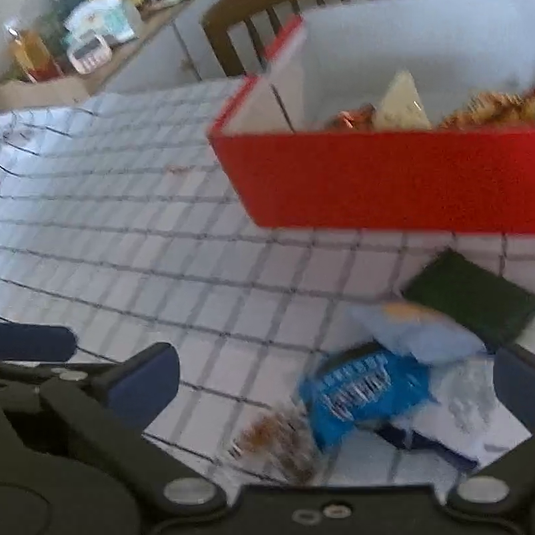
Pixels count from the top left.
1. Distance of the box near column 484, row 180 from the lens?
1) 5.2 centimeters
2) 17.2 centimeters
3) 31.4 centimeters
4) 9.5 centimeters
3
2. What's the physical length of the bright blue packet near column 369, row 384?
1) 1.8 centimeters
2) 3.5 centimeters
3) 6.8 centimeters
3
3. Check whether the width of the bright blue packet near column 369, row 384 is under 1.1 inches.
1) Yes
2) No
2
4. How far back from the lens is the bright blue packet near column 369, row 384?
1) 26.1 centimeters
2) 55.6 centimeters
1
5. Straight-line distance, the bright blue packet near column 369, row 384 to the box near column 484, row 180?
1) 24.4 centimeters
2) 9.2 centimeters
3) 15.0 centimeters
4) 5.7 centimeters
3
